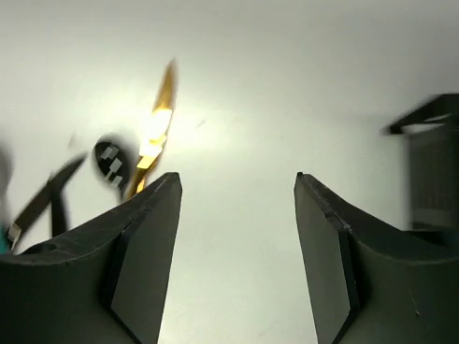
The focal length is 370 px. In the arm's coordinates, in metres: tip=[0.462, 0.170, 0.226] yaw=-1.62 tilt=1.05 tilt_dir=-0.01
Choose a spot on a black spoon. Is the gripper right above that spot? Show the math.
Black spoon: pixel (111, 158)
Where the gripper would land: (258, 193)
Gap right in the picture ≈ -0.148 m
Gap up in the picture ≈ 0.037 m
Picture right, in the arm's axes = (cos(yaw), sin(yaw)) = (cos(-1.62), sin(-1.62)) = (-0.049, -0.999)
Picture up, in the arm's axes = (-sin(yaw), cos(yaw)) = (0.999, -0.049)
Move = gap right × picture right + gap up × picture up = -0.148 × (-0.049, -0.999) + 0.037 × (0.999, -0.049) = (0.044, 0.146) m
Goal = tip + move = (0.462, 0.170) + (0.044, 0.146) = (0.506, 0.316) m
Length of the move = √(0.044² + 0.146²) = 0.152 m
Lined up (within 0.02 m)? 0.152 ≥ 0.02, so no
